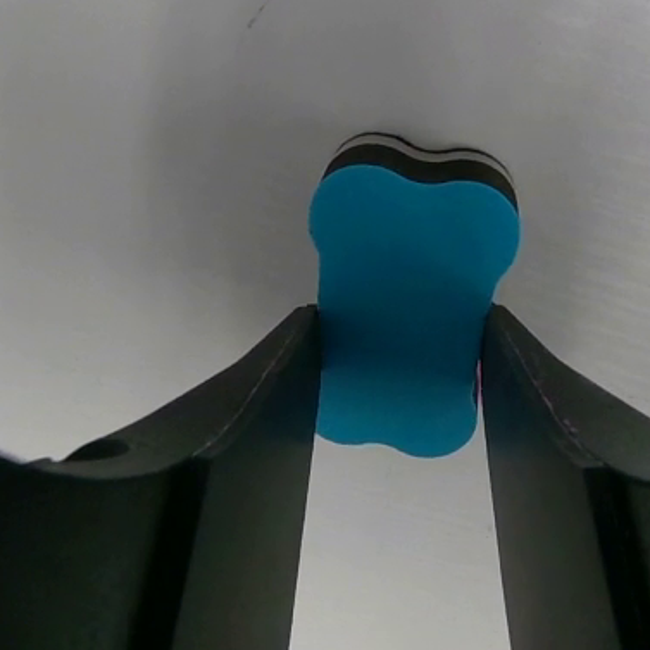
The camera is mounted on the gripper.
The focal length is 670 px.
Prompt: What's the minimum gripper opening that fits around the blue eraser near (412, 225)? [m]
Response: Looks like 0.036 metres.

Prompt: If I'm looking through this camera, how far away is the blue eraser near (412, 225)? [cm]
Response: I'd say 13.4 centimetres.

